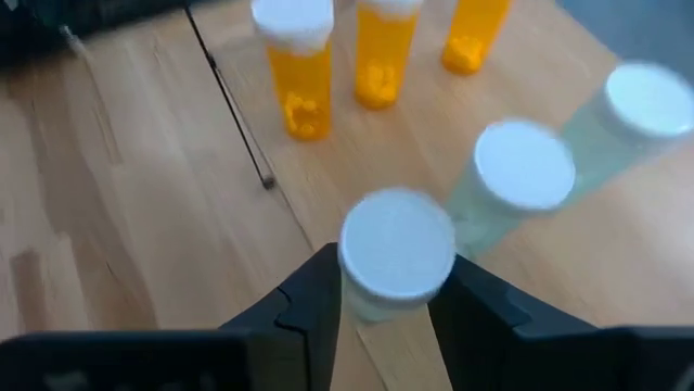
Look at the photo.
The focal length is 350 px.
Give me the range from the camera to the pale green bottle near (396, 255). Report lengths in cm. Just the number.
7.5

Gripper frame: the pale green bottle near (396, 255)'s up/down offset from the tool axis? Report lengths in cm.
1.7 up

